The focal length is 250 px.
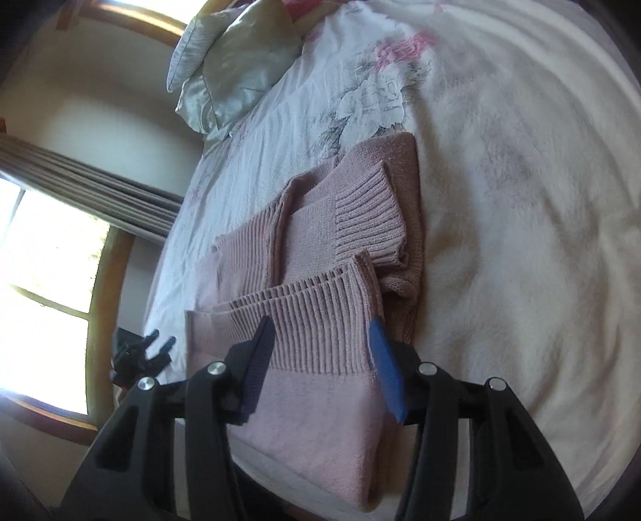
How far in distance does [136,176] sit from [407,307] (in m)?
1.919

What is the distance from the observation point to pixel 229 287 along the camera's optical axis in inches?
14.64

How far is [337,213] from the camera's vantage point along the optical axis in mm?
235

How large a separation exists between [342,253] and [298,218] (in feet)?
0.311

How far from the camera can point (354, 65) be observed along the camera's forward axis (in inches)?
12.40

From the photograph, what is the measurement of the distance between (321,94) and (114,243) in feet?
5.236

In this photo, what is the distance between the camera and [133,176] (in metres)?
1.287

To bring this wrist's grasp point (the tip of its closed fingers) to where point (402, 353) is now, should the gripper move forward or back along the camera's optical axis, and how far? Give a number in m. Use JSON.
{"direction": "back", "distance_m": 0.038}

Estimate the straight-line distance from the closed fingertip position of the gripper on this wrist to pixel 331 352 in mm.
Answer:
65

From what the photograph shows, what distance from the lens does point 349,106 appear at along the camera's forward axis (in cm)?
29.3

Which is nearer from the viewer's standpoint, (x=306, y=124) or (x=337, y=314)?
(x=337, y=314)

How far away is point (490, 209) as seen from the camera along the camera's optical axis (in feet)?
0.476

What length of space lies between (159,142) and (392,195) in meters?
2.149

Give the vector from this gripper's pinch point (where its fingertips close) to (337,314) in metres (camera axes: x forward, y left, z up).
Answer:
(0.055, -0.011, -0.003)

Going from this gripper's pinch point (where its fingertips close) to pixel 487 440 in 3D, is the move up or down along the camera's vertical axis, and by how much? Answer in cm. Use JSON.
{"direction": "down", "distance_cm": 1.8}

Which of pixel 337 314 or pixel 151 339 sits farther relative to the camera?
pixel 151 339

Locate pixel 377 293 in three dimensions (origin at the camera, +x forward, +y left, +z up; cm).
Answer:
(16.1, -3.8, -2.1)

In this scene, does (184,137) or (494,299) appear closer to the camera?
(494,299)

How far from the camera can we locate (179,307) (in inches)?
23.13

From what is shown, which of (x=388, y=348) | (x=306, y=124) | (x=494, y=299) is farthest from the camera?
(x=306, y=124)

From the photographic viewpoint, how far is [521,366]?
10.2 cm

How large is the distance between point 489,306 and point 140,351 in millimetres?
542

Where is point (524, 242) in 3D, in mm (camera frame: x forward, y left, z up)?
(122, -135, 13)

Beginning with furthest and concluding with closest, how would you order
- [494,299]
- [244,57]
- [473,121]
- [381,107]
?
[244,57]
[381,107]
[473,121]
[494,299]

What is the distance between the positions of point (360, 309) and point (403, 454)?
0.116m

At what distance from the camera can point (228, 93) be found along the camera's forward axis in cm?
70.1

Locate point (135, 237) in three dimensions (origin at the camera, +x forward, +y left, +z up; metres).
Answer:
(1.287, 1.239, 0.169)
